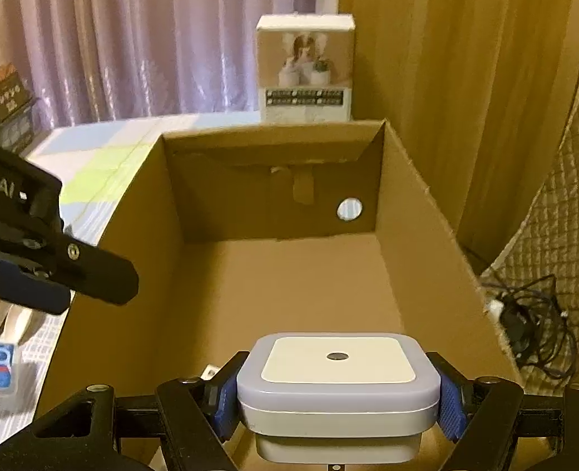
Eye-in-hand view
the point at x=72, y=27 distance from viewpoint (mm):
1287
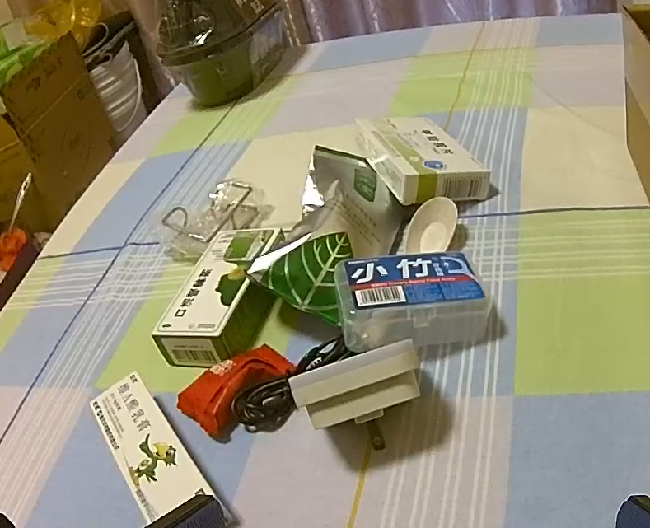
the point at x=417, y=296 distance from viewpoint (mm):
337
